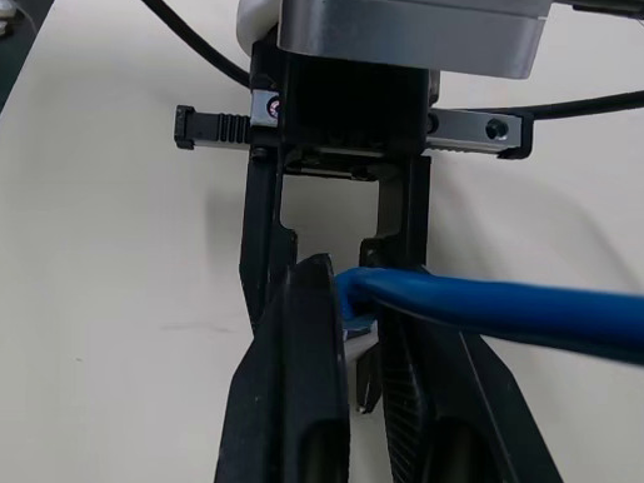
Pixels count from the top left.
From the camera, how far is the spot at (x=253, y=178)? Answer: 13.3 centimeters
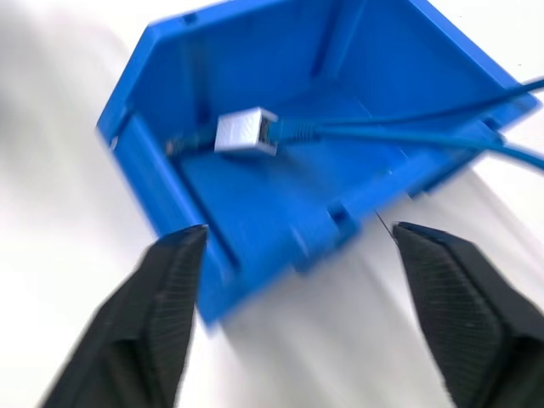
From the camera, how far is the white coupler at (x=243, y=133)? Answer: 19.3 centimeters
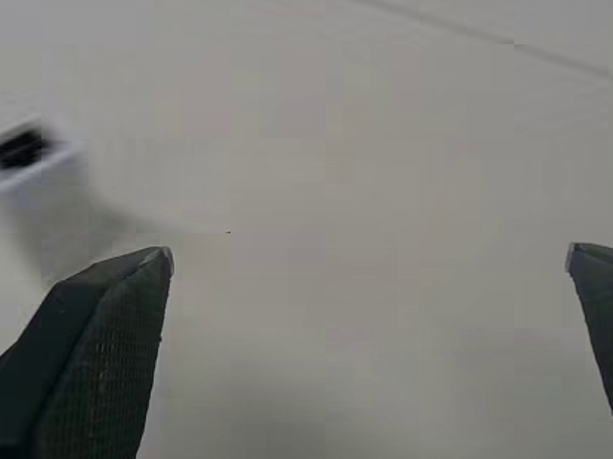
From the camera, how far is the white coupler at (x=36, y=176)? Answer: 12.7 centimeters
